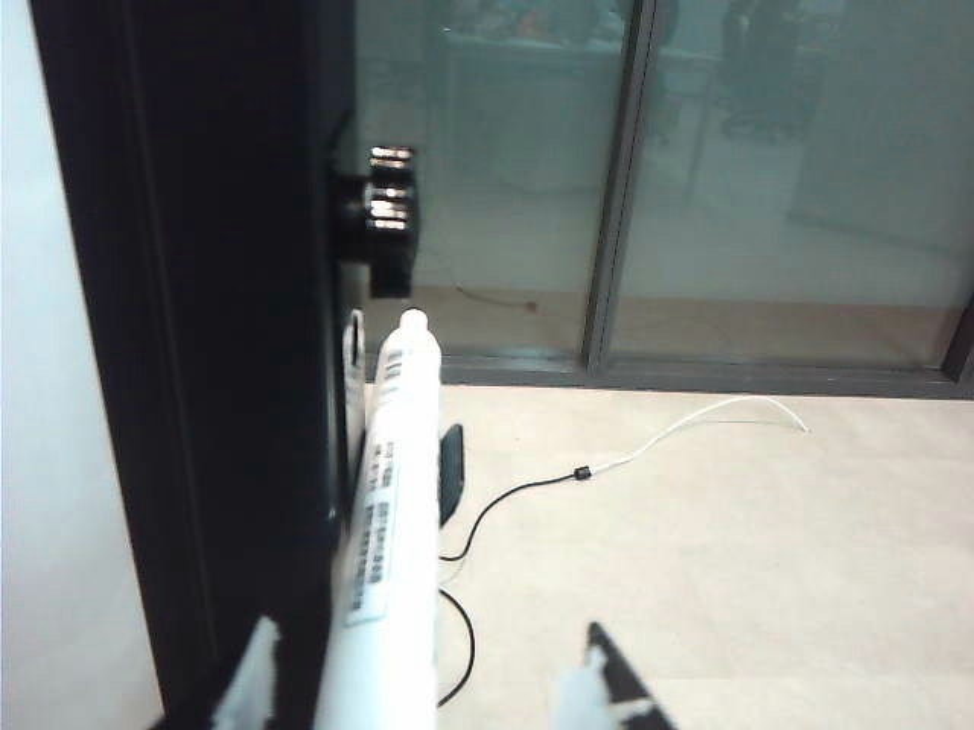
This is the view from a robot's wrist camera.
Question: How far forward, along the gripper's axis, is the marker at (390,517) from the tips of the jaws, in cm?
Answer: 1.7

